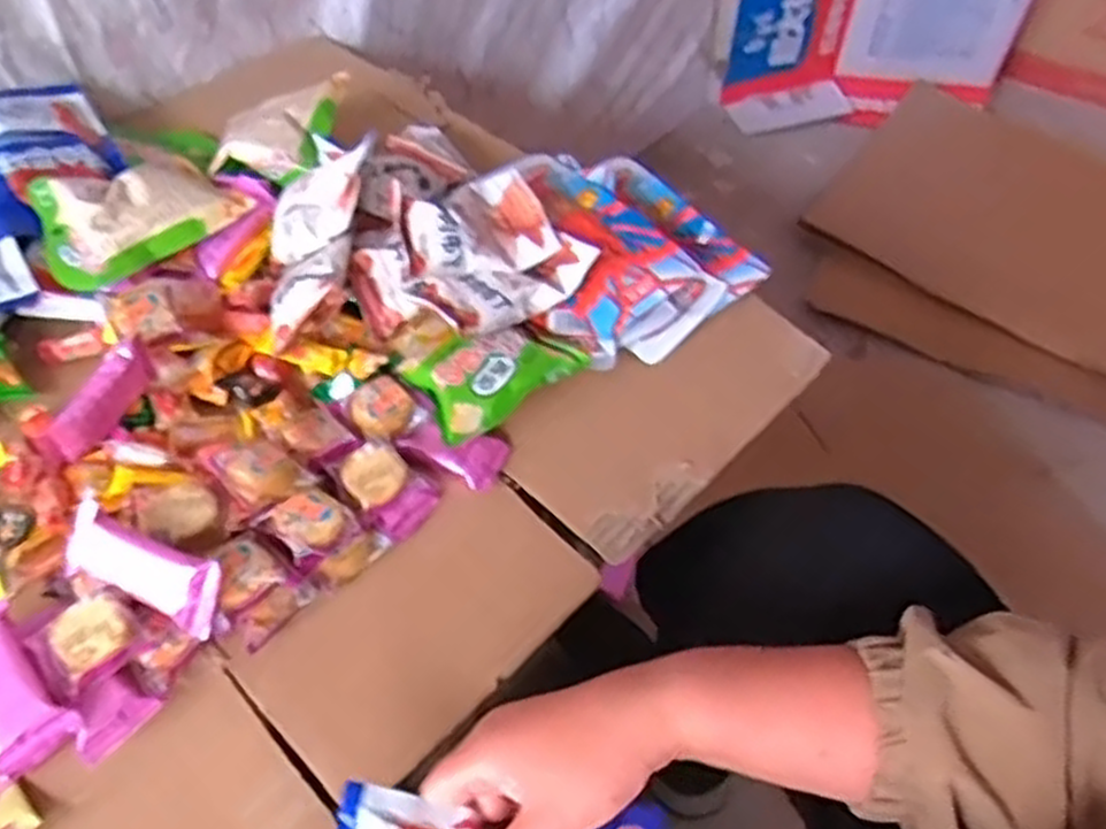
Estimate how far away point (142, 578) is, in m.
0.504
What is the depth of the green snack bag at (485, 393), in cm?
64.1
